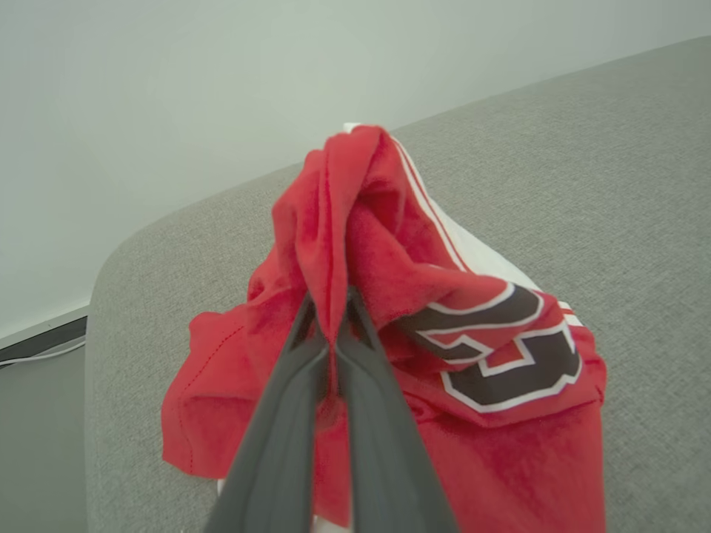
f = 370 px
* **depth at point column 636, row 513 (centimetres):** 13.5
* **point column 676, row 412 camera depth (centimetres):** 15.6
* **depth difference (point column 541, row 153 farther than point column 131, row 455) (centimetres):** 11.8
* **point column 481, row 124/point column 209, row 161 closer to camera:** point column 481, row 124
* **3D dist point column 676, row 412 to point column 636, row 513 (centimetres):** 4.7
